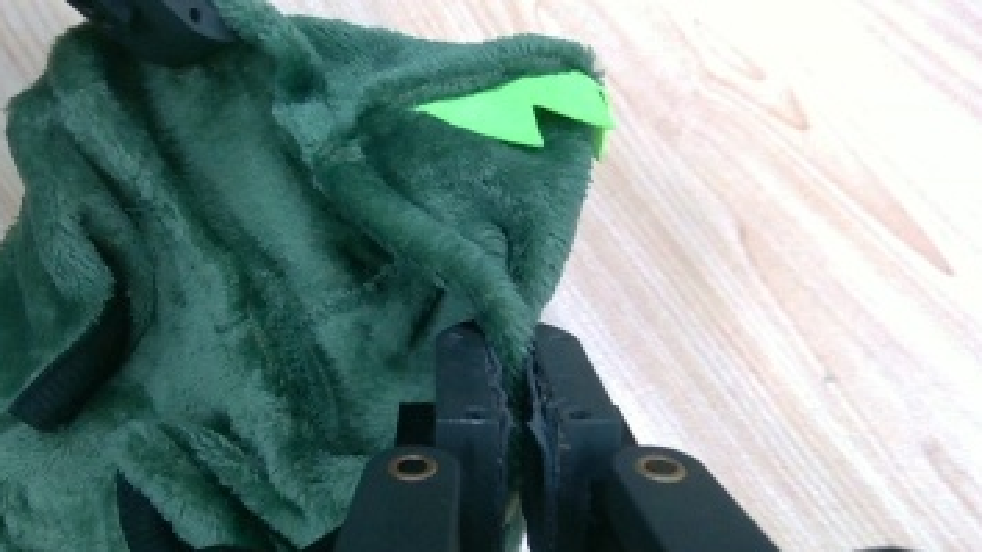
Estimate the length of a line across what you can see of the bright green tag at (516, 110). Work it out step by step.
True span ≈ 1.3 cm
Endpoints: (512, 143), (522, 77)
Span in the image = √((522 - 512)² + (143 - 77)²) = 67 px
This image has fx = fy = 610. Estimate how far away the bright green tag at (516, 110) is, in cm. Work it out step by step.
Distance = focal length × true span / span in the image = 610 × 1.3 / 67 = 11.8 cm
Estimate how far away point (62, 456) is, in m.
0.122
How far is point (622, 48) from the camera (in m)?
0.230
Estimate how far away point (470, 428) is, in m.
0.078
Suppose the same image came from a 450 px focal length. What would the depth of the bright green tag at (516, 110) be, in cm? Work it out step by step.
Distance = focal length × true span / span in the image = 450 × 1.3 / 67 = 8.7 cm
